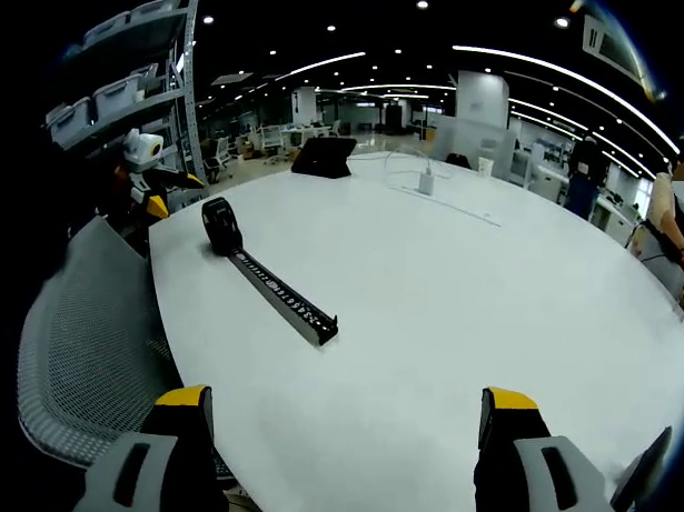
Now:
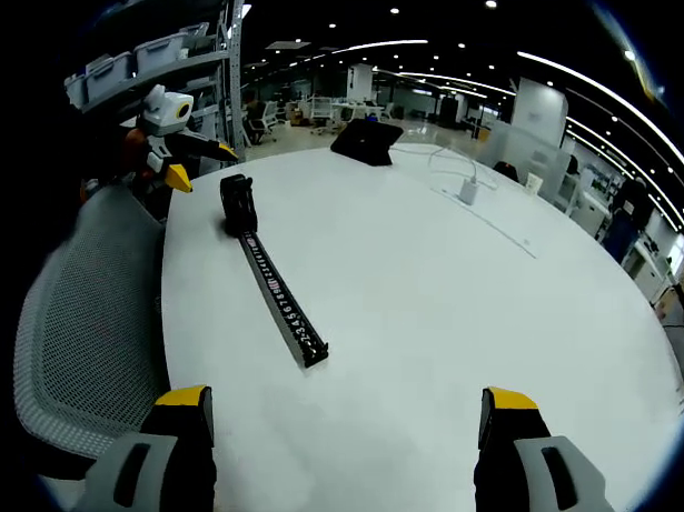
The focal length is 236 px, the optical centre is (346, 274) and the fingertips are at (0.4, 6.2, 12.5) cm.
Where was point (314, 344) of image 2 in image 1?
[323, 322]
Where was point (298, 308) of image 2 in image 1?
[301, 297]
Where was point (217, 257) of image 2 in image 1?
[209, 276]
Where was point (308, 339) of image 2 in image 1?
[317, 319]
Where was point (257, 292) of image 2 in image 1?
[256, 296]
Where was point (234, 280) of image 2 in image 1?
[230, 291]
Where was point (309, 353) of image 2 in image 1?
[322, 331]
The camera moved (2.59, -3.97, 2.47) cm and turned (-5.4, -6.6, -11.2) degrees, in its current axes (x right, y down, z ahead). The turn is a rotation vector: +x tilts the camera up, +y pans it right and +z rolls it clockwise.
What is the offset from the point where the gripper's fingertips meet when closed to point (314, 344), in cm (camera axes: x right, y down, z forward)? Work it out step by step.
Same point in image 1: (323, 322)
Lens distortion: small
With the camera's turn undone = (323, 322) rotated by (5.4, 6.6, 11.2) degrees = (344, 296)
Disparity in y = 296 - 344 = -48 px
Pixels from centre = 296 - 274 = 22 px
Depth = (focal length × move down - pixels from centre × move ahead) / disparity = (236 × (-3.97) - 22 × 2.47) / (-48) = (-936.92 - 54.34) / (-48) = -991.26 / (-48) = 20.7 cm
Right of the camera ≈ -2.9 cm
Down from the camera ≈ 6.3 cm
From the fingertips = (right, down, depth) - fingertips = (-2.9, 6.3, 20.7) - (0.4, 6.2, 12.5) = (-3.3, 0.1, 8.2) cm
Between the fingers? no
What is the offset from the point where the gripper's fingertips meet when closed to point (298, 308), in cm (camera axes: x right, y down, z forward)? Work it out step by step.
Same point in image 1: (301, 297)
Lens distortion: small
With the camera's turn undone = (301, 297) rotated by (5.4, 6.6, 11.2) degrees = (327, 268)
Disparity in y = 268 - 308 = -40 px
Pixels from centre = 268 - 274 = -6 px
Depth = (focal length × move down - pixels from centre × move ahead) / disparity = (236 × (-3.97) - (-6) × 2.47) / (-40) = (-936.92 - (-14.82)) / (-40) = -922.1 / (-40) = 23.1 cm
Right of the camera = (x - centre x) × depth / focal length = (298 - 346) × 23.1 / 236 = -4.7 cm
Down from the camera = (y - centre y) × depth / focal length = (308 - 274) × 23.1 / 236 = 3.3 cm
From the fingertips = (right, down, depth) - fingertips = (-4.7, 3.3, 23.1) - (0.4, 6.2, 12.5) = (-5.1, -2.9, 10.6) cm
Between the fingers? no
